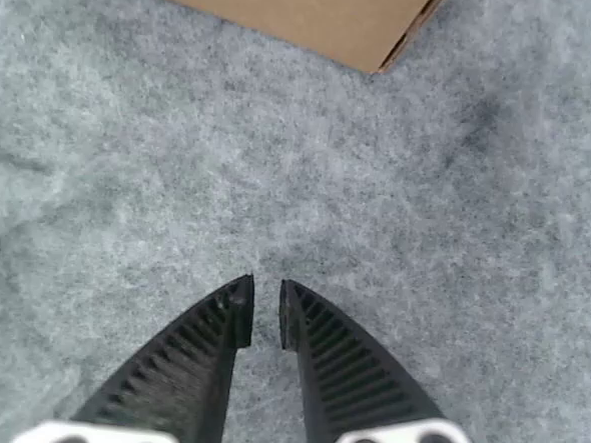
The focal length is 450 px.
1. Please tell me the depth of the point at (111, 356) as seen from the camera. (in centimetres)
13.4 cm or so.
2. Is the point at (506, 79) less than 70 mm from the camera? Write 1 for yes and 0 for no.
0
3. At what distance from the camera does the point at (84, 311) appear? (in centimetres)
About 13.5 cm from the camera.
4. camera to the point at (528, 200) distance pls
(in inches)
Approximately 6.0 in.
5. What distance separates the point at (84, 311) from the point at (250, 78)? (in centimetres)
My estimate is 8.8 cm.
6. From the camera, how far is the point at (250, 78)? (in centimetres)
I'd say 14.7 cm.
